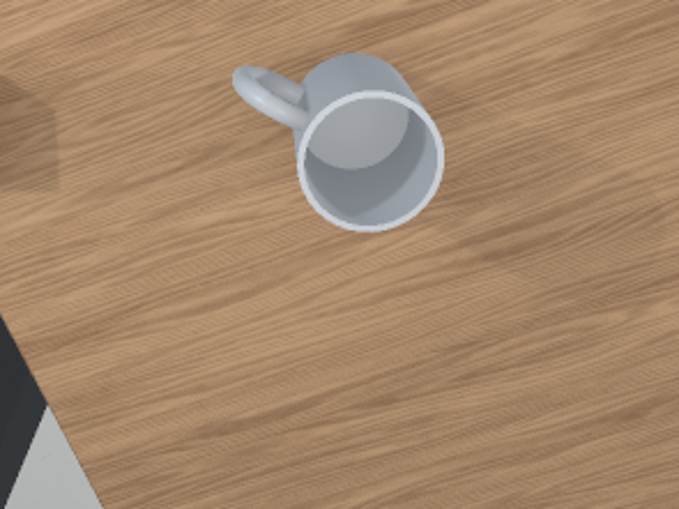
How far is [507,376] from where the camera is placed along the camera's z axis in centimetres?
55.5

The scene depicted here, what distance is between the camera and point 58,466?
4.525 feet

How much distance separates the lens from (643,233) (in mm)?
525

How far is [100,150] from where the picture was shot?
0.482 meters

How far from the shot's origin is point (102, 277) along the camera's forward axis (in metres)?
0.510

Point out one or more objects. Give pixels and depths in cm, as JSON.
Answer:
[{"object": "mug", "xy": [357, 141], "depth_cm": 48.7}]

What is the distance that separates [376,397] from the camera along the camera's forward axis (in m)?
0.554

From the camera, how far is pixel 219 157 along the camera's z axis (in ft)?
1.604
